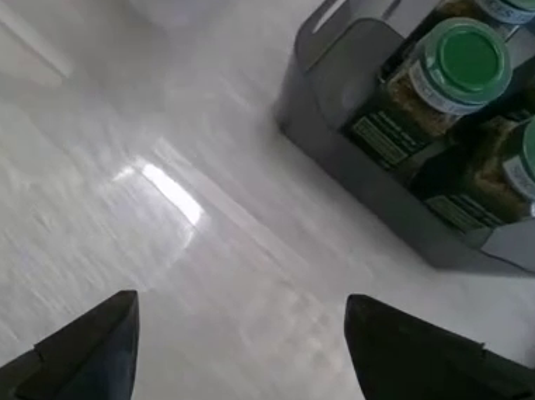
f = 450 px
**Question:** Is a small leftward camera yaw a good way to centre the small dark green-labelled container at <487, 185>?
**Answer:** No

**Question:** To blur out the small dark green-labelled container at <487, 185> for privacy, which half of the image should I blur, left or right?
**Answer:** Right

